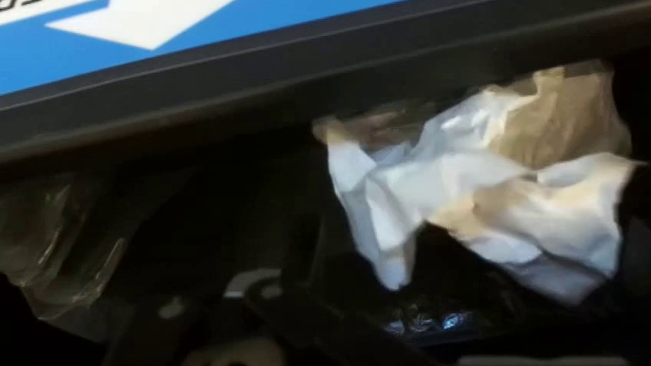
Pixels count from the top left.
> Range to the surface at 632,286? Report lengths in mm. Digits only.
152
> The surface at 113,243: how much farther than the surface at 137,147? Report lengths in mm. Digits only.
186
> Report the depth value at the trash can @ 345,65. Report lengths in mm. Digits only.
167
